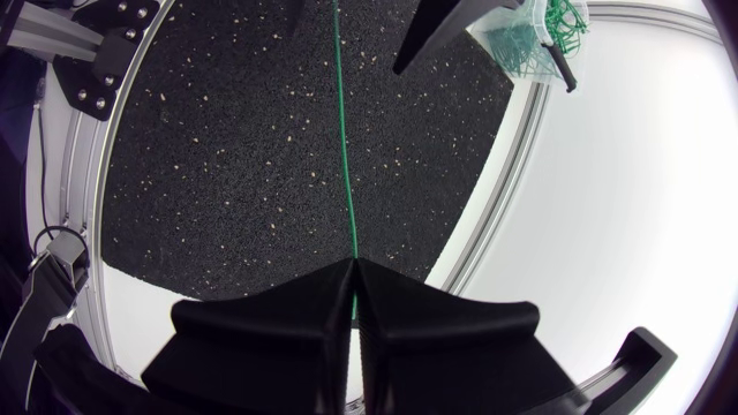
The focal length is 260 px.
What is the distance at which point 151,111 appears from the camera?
241 mm

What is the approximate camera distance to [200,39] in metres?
0.239

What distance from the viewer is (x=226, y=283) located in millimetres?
348

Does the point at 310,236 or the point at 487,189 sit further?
the point at 487,189

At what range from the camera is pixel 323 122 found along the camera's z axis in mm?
337

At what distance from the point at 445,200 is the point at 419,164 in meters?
0.098

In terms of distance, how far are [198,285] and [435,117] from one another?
460mm

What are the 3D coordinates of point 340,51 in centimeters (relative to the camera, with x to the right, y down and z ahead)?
(-2.3, -19.2, 31.4)

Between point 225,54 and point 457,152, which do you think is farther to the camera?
point 457,152

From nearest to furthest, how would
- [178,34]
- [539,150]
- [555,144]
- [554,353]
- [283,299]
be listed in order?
[283,299], [178,34], [554,353], [555,144], [539,150]

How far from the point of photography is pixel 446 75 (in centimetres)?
38.7

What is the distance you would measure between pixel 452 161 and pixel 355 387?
2.079 feet

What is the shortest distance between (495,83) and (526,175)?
225mm

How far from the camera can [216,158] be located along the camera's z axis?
29.6 centimetres

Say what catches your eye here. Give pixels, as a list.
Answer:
- transparent bin (533, 28)
- tie (344, 150)

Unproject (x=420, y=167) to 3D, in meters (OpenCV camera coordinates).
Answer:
(0.101, -0.044, 0.419)

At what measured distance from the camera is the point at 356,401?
23.83 inches

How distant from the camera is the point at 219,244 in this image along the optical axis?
328 mm
